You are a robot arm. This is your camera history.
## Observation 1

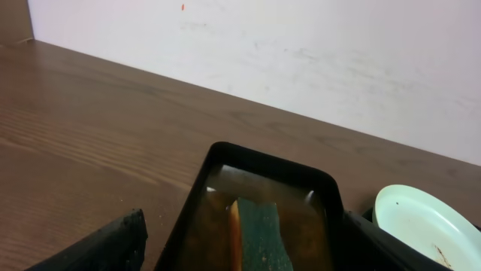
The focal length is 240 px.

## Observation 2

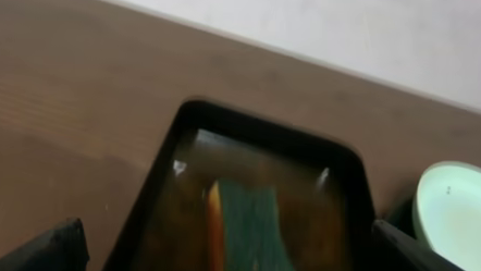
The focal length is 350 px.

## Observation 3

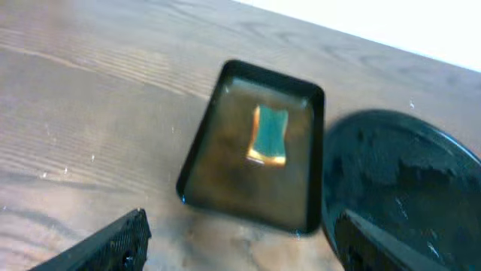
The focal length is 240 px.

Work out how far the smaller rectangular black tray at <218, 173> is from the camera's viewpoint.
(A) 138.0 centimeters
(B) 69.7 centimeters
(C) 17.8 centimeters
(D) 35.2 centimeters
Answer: D
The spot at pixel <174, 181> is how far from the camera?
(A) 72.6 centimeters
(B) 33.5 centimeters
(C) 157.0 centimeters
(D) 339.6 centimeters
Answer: B
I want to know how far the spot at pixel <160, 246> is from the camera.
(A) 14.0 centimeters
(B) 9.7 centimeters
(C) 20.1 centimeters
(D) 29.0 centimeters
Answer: D
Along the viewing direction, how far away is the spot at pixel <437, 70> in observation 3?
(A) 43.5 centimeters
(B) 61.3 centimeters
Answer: B
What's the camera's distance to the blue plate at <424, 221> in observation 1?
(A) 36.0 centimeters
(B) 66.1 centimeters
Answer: A
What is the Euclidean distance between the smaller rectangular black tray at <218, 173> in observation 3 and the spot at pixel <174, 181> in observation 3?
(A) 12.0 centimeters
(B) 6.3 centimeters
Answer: B
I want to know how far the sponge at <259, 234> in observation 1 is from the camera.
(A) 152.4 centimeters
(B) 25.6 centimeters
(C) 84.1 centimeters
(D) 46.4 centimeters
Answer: B
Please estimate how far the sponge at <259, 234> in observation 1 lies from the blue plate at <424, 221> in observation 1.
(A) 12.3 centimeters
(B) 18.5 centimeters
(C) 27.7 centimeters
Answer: C
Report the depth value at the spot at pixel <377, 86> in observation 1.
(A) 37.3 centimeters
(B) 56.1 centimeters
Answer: B
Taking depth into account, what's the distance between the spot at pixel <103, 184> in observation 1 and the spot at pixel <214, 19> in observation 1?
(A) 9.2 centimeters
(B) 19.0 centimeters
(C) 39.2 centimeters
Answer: C
